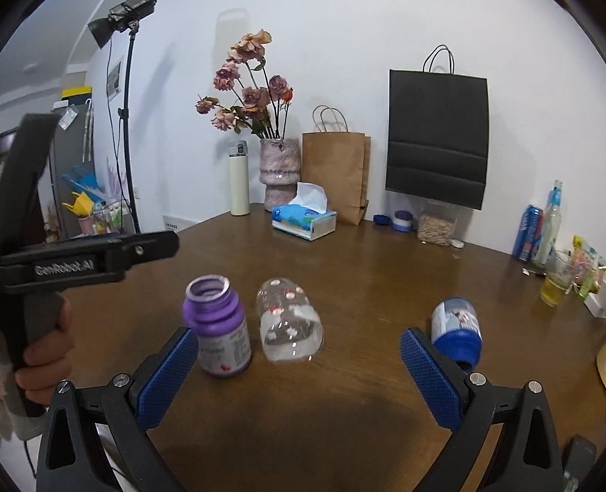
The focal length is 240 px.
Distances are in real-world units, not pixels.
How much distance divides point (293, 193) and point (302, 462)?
0.714 m

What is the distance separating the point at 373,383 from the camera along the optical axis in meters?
0.218

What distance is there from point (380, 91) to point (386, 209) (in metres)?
0.362

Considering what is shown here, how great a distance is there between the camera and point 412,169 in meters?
0.518

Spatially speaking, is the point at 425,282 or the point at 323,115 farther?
the point at 323,115

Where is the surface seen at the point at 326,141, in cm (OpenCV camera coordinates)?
(6.9, -30.9, 66.4)

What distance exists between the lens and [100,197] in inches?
58.78

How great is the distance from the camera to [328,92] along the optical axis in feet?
2.113

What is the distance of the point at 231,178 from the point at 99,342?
58.6 centimetres

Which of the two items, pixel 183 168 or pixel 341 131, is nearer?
pixel 341 131

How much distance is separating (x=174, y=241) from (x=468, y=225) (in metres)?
0.728

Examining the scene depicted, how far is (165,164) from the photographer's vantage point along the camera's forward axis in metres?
1.132

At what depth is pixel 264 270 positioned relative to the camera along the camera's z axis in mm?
434

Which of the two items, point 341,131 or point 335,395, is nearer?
point 335,395

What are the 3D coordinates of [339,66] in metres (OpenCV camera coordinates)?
(0.113, -0.554, 0.593)

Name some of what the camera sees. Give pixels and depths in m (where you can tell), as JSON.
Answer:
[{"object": "tissue box", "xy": [305, 220], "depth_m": 0.549}, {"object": "clear plastic cup", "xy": [289, 326]}, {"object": "blue bottle", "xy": [457, 330], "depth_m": 0.204}, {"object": "brown table", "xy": [363, 273], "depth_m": 0.432}, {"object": "purple open bottle", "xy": [220, 328], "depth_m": 0.197}]

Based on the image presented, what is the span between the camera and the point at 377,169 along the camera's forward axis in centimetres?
67.3

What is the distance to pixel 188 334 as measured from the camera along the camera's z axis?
0.092 metres
